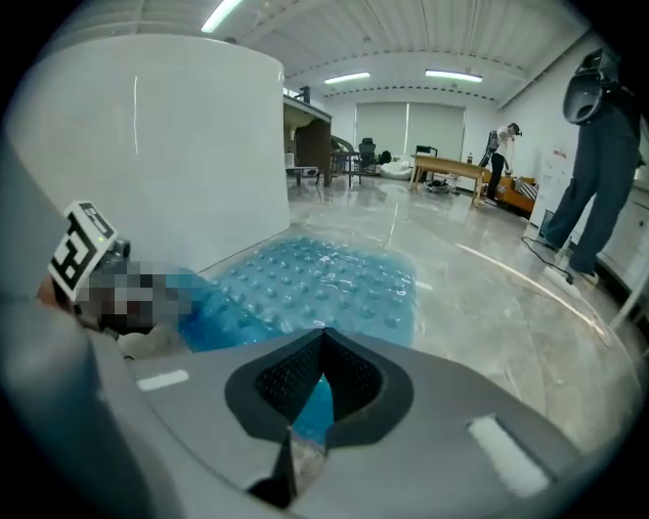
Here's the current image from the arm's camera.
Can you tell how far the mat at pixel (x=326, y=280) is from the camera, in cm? 31.4 centimeters
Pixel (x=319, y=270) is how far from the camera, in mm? 345 millimeters
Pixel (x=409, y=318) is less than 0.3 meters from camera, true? yes
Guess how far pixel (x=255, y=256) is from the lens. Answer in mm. 396 millimeters
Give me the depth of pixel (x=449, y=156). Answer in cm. 313.8 centimeters
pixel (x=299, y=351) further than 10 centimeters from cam no
